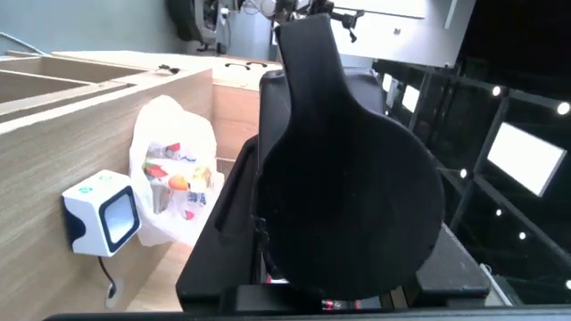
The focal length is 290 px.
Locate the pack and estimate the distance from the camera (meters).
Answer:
[177, 181], 0.612 meters

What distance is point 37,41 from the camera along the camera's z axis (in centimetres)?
109.1

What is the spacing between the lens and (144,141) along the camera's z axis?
53.0 centimetres

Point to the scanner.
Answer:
(102, 223)

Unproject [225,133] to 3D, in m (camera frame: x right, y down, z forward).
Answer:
(-0.222, -0.096, 1.077)

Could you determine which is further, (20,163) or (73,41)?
(73,41)

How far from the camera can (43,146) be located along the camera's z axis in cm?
37.8

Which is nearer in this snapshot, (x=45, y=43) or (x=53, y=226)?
(x=53, y=226)

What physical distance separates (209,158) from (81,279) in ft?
1.052

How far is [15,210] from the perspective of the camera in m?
0.356

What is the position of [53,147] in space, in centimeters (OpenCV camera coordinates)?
(-31.8, -1.6, 39.6)

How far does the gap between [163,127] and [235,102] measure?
514 millimetres

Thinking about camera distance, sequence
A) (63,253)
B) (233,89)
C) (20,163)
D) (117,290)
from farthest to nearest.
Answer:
(233,89)
(117,290)
(63,253)
(20,163)

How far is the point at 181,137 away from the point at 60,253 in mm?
293

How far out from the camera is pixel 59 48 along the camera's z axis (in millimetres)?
1189

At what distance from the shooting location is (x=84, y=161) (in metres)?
0.458

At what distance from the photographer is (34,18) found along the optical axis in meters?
1.064

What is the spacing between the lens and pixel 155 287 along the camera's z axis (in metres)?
0.719

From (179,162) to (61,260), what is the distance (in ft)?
0.869
